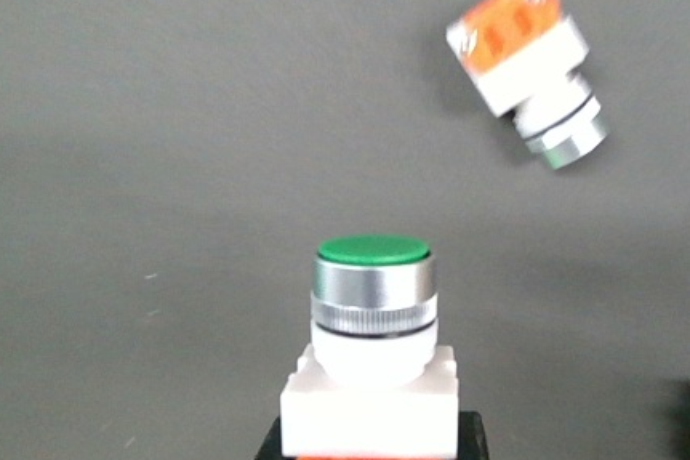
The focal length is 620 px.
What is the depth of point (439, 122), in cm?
24.5
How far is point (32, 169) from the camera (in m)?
0.259
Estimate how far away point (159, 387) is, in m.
0.284
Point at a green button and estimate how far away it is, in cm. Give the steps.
Position in the image: (369, 249)
Opposite edges: (319, 250), (429, 250)
Apparent span = 429 - 319 = 110 px
Actual span ≈ 2.3 cm
Depth = focal length · actual span / apparent span = 620 · 2.3 / 110 = 13.0 cm
